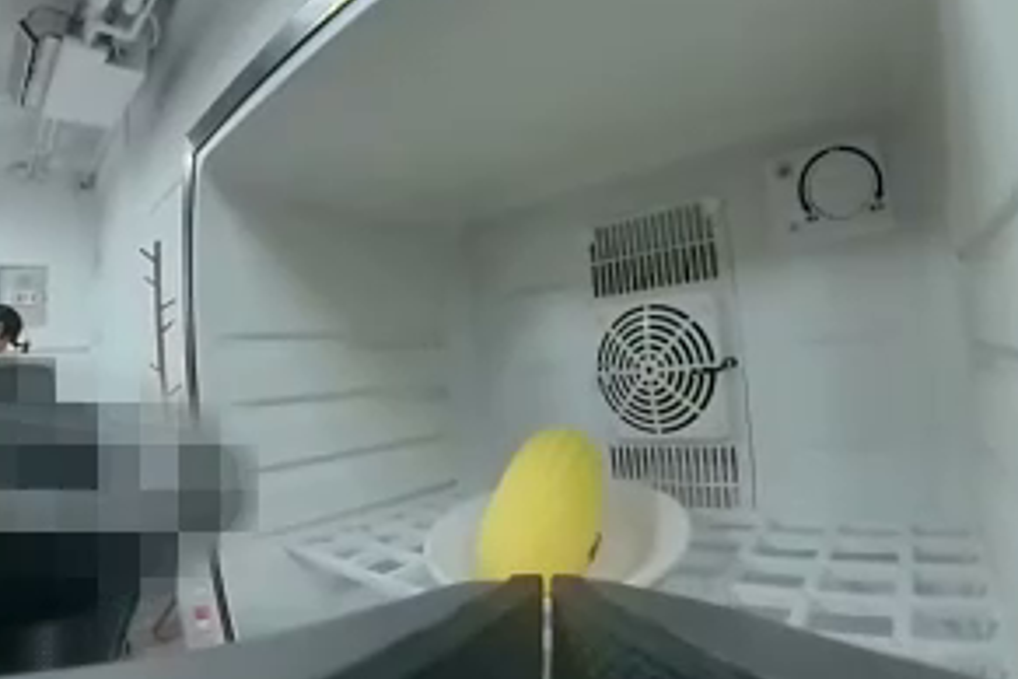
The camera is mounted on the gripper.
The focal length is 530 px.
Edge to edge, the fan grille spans 80 millimetres.
